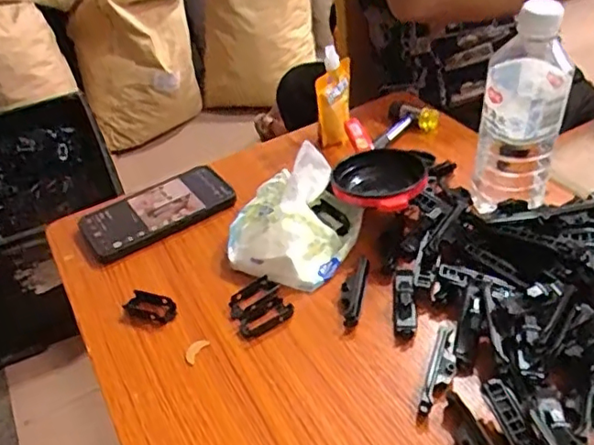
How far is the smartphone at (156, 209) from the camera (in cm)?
64.5
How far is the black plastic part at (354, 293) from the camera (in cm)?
52.3
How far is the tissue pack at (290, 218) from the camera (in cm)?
56.2
